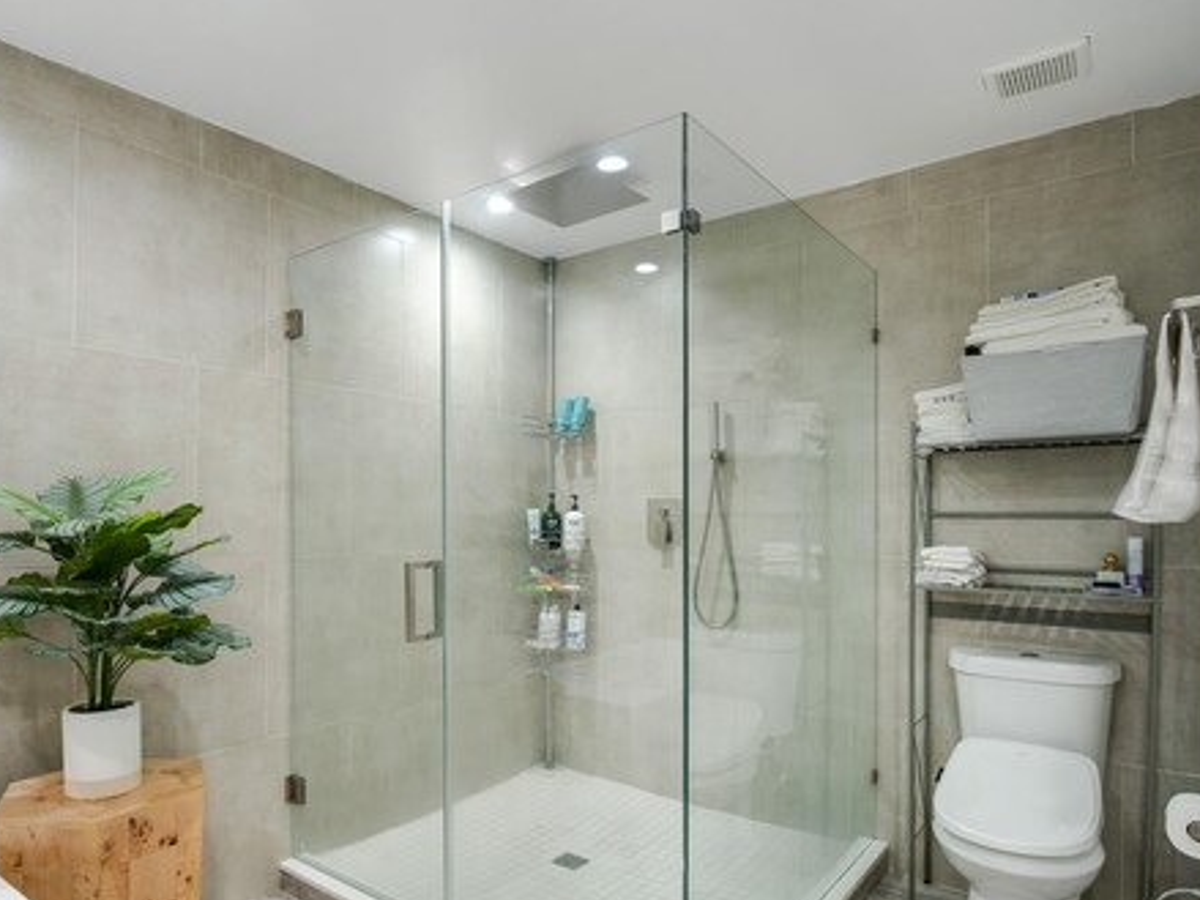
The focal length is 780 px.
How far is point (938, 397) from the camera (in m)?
2.463
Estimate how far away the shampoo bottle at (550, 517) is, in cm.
241.8
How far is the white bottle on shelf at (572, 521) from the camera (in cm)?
236.5
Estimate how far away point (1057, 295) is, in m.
2.191
